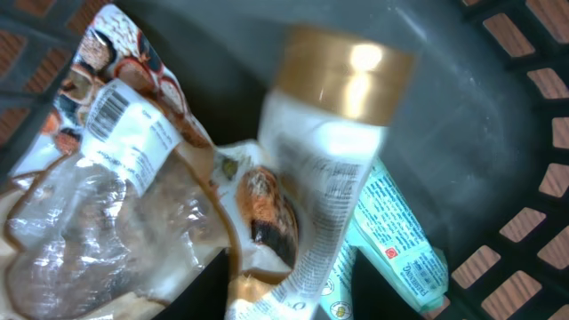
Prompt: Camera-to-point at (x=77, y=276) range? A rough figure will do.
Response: 0.11 m

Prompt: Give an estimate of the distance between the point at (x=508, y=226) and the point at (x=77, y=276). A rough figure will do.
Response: 0.21 m

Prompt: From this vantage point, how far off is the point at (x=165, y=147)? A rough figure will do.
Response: 0.11 m

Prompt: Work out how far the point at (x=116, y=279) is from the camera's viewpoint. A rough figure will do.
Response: 0.11 m

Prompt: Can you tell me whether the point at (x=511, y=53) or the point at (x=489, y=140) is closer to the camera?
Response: The point at (x=511, y=53)

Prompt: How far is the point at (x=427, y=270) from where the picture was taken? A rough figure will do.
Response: 0.15 m

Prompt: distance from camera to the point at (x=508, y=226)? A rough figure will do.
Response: 0.16 m

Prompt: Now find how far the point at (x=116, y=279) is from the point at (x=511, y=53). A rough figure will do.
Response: 0.21 m

